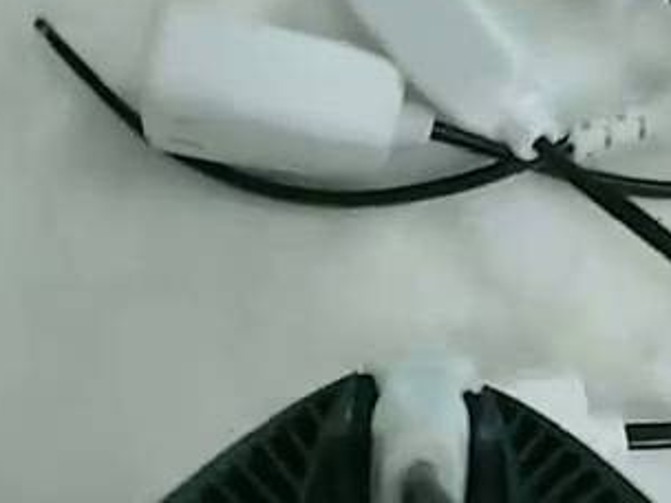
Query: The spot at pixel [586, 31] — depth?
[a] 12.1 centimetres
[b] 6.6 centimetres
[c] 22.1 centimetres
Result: c
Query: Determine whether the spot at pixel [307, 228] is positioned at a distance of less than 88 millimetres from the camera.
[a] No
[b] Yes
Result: a
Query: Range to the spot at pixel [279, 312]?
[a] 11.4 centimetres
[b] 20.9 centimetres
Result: b
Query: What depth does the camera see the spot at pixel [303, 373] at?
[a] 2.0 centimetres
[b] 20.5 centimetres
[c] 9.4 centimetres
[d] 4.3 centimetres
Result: b
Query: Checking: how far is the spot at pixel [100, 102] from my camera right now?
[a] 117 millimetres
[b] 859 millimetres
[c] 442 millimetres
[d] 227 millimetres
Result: d
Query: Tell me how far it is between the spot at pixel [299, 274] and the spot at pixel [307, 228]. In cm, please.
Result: 1.0 centimetres
